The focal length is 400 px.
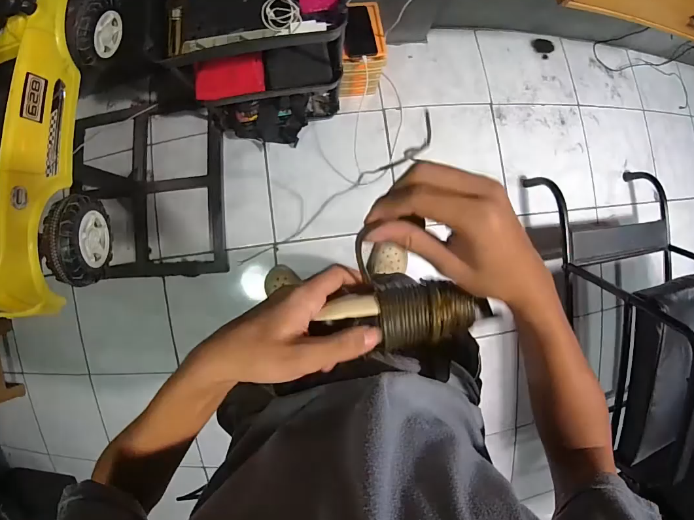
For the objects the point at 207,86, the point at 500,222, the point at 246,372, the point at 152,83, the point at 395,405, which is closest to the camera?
the point at 500,222

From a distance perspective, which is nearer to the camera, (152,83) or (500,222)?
(500,222)

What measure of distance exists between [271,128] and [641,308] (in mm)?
1135

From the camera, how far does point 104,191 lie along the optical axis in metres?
1.230

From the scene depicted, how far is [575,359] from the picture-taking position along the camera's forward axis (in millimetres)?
274

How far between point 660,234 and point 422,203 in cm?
138.7

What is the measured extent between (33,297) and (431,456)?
22.91 inches

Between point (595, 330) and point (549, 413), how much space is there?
4.256 feet

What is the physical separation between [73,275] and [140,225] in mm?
760

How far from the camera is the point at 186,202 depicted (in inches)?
49.01

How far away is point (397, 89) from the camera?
4.097ft

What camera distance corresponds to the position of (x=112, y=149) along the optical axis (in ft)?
3.996

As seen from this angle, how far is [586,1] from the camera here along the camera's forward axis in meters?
0.504

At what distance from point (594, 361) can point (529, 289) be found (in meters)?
1.436

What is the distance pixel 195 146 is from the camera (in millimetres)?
1229

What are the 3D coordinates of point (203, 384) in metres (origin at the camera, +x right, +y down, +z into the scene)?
(-0.100, 0.088, 0.260)

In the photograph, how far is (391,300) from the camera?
286 mm

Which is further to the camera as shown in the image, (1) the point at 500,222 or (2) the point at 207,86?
(2) the point at 207,86

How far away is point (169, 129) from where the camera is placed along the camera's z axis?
4.030 ft

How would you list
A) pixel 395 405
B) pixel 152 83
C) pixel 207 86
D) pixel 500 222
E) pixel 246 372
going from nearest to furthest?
pixel 500 222
pixel 246 372
pixel 395 405
pixel 207 86
pixel 152 83

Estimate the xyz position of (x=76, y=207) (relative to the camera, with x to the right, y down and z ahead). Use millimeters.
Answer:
(-433, -85, 535)

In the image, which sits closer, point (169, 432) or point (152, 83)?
point (169, 432)

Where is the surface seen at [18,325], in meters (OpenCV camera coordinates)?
(-1.368, 0.281, 1.246)
